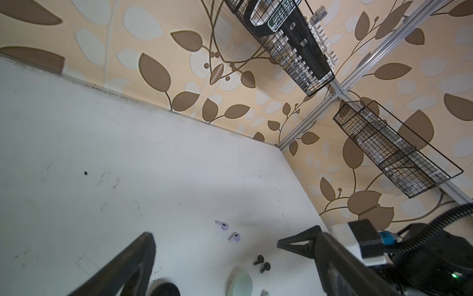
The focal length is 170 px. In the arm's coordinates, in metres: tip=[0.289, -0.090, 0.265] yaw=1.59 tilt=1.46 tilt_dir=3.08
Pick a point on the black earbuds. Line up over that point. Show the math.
Black earbuds: pixel (267, 266)
Where the gripper would land: below the image
Gap right in the image ≈ 0.272 m
Gap up in the image ≈ 0.130 m
Image right, in the arm's axes = (cos(yaw), sin(yaw)) = (cos(1.59), sin(1.59)) = (-0.019, 1.000)
Image up, in the arm's axes = (-sin(yaw), cos(yaw)) = (-1.000, -0.019)
Move = gap right × image right + gap up × image up = 0.272 × (-0.019, 1.000) + 0.130 × (-1.000, -0.019) = (-0.135, 0.270) m
Target = tip + move = (0.289, -0.090) + (-0.135, 0.270) = (0.154, 0.180) m
Length of the move = √((-0.135)² + 0.270²) = 0.302 m
Lined up before moving (within 0.02 m)? 0.302 ≥ 0.02, so no
